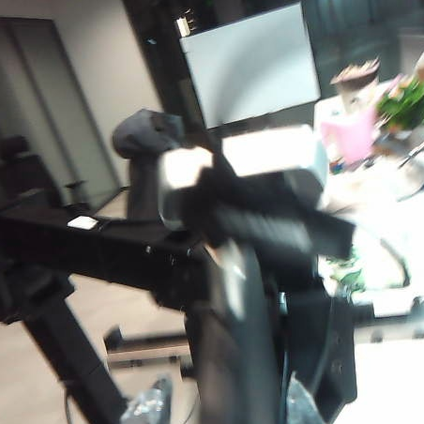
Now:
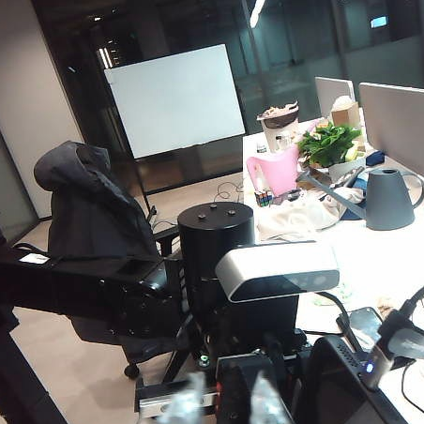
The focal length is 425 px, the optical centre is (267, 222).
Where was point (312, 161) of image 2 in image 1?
[391, 125]
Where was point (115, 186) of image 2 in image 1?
hidden
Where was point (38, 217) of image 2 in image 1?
[120, 186]
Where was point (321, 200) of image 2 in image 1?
[401, 167]
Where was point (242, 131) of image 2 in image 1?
[317, 97]
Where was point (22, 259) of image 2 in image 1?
[69, 223]
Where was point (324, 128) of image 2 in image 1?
[405, 88]
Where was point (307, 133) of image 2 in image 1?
[386, 93]
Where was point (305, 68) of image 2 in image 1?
[386, 24]
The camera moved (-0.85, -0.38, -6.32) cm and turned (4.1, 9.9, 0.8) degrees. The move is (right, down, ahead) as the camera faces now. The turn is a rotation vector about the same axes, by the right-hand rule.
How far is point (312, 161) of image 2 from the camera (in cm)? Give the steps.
In image 1: (391, 125)
Lens distortion: small
Corrected for the turn = (391, 125) rotated by (-4.1, -9.9, -0.8) degrees = (312, 158)
Parallax in y = 158 - 161 = -3 px, too small to triangulate
Depth: about 168.7 cm
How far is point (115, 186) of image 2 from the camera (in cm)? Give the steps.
In image 1: hidden, so can't triangulate
Depth: about 156.6 cm
